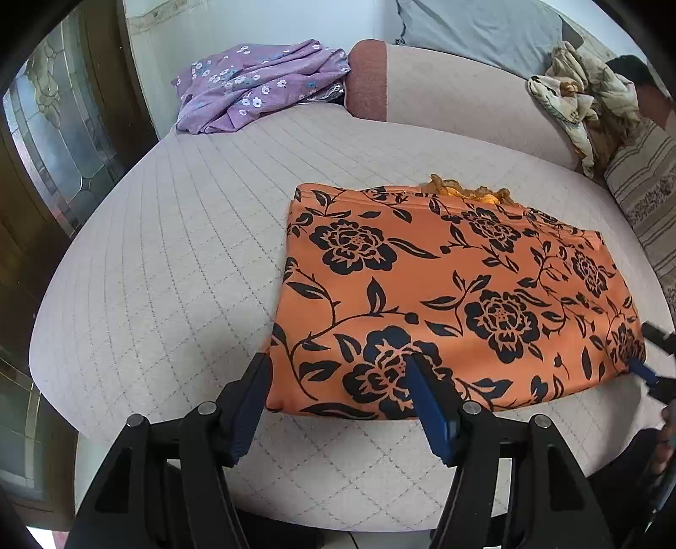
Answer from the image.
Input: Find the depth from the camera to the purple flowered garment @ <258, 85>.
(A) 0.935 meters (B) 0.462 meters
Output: (B) 0.462 meters
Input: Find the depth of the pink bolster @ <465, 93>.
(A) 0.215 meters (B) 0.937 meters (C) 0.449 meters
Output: (C) 0.449 meters
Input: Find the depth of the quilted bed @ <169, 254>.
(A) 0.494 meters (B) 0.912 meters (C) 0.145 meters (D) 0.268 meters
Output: (D) 0.268 meters
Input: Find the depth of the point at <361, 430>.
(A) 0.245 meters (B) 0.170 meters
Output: (B) 0.170 meters
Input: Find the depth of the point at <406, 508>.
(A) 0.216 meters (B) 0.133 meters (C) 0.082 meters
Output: (B) 0.133 meters
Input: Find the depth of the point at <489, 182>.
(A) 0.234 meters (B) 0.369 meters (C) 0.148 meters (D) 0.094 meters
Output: (B) 0.369 meters
